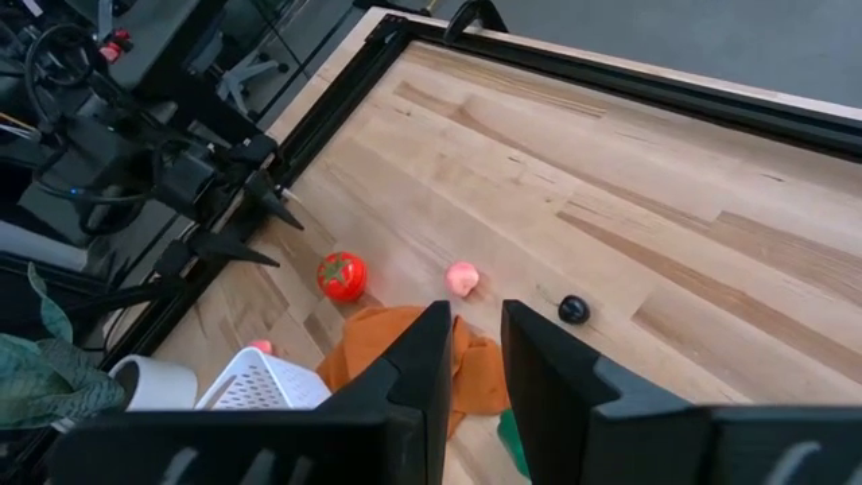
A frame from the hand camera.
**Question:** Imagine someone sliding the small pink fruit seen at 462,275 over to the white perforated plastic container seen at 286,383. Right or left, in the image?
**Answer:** Left.

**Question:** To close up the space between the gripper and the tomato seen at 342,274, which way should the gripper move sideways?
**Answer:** Left.

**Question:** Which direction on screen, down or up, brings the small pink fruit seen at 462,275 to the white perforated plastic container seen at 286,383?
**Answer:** Down.

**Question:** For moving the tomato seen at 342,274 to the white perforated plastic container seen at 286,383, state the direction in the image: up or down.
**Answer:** Down.

